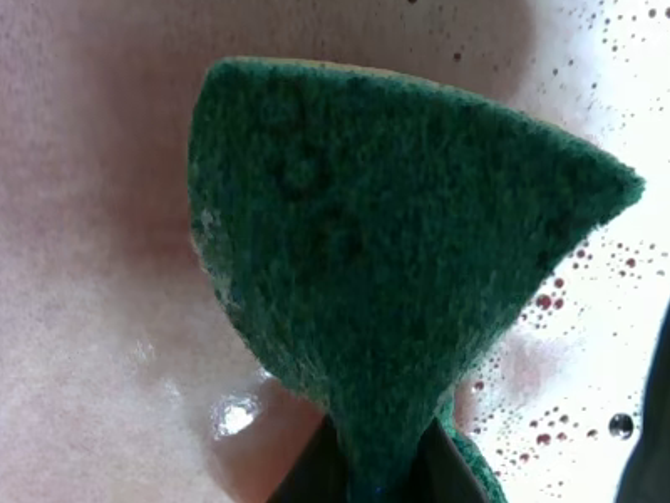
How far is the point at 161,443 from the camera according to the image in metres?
0.126

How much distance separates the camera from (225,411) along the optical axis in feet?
0.411

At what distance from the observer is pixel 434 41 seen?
4.14 inches

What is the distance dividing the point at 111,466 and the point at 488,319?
0.315 ft

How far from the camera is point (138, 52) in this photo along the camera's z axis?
0.104 meters

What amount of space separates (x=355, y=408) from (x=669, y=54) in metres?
0.099

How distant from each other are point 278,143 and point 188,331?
62 mm

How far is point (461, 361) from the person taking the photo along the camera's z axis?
0.248 ft

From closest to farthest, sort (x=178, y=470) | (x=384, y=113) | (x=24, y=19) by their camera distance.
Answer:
(x=384, y=113) < (x=24, y=19) < (x=178, y=470)

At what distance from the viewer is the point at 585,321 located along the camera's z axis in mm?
125

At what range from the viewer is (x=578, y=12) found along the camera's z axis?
0.106 m

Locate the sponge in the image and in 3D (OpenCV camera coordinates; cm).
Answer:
[376,233], at (0.5, -0.2, 7.1)

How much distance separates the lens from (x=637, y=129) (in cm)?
11.3

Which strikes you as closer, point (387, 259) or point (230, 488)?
point (387, 259)

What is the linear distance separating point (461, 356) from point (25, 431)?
0.099 meters

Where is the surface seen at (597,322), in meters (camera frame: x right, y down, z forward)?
(0.063, 0.017, 0.125)

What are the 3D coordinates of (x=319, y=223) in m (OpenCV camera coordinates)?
(-0.002, -0.004, 0.072)

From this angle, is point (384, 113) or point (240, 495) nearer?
point (384, 113)
